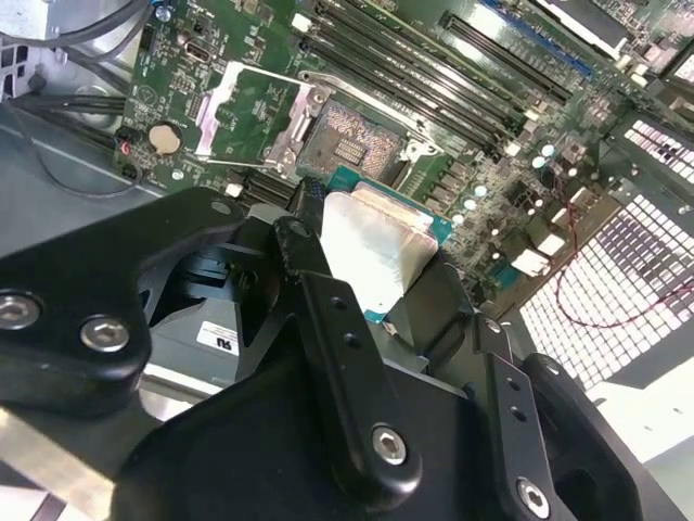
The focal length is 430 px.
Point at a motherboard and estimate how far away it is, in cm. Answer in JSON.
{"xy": [478, 107], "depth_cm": 26.9}
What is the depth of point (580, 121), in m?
0.275
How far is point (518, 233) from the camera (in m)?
0.317
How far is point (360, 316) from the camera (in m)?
0.086
